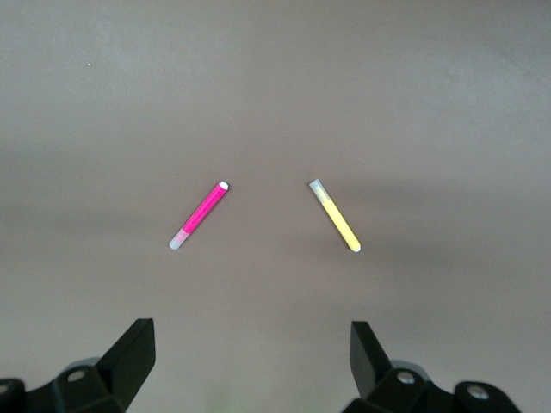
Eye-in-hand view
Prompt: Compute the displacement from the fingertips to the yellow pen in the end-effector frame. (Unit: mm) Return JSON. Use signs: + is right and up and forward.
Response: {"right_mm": 95, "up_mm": 17, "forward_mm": 341}

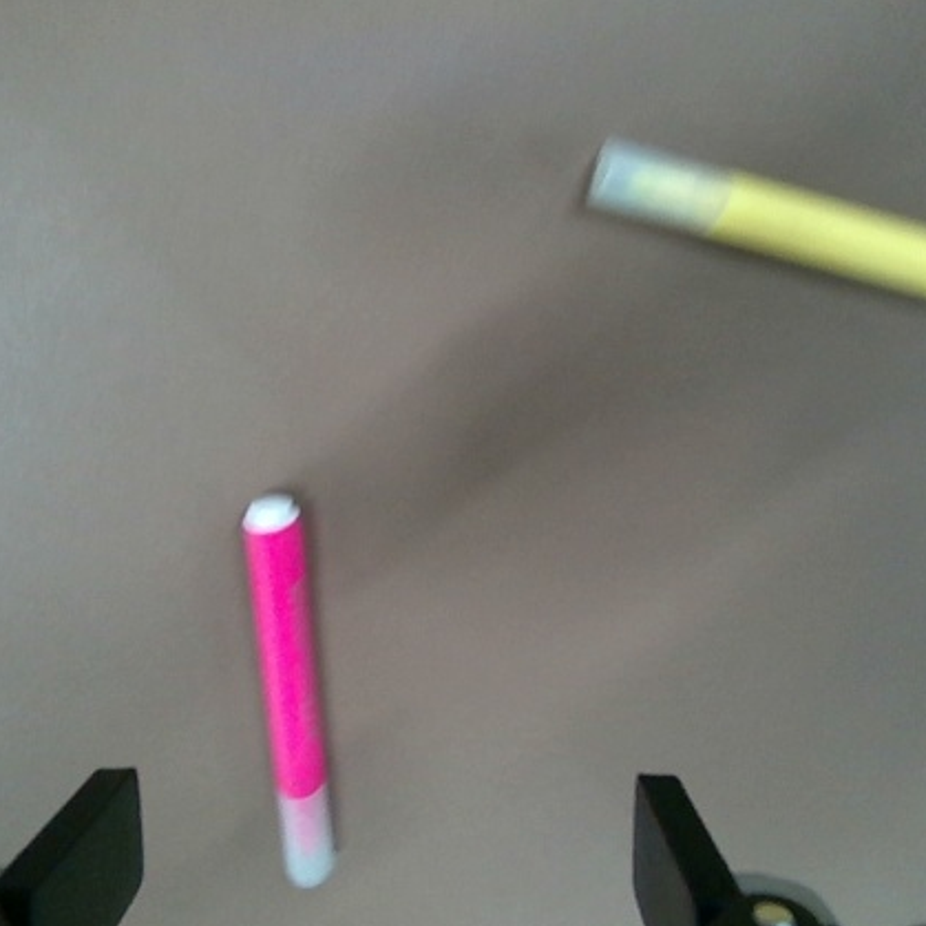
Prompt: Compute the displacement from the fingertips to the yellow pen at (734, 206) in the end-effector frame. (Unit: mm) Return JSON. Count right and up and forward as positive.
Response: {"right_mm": 90, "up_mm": 128, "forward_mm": 87}

